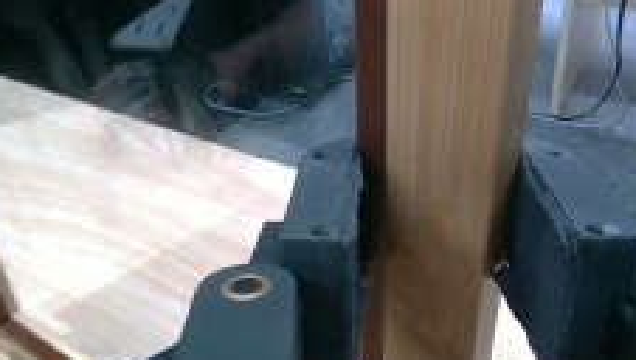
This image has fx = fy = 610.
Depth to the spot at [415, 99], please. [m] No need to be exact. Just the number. 0.08
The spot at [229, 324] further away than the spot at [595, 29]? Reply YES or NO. NO
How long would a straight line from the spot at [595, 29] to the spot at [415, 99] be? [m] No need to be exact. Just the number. 1.72
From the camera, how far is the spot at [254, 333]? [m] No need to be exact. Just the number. 0.06
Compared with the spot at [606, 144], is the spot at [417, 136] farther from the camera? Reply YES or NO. NO
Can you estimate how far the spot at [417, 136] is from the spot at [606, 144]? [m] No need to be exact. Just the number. 1.61
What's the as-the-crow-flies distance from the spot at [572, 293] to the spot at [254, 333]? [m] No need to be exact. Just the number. 0.04
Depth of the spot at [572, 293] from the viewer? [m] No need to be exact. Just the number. 0.07
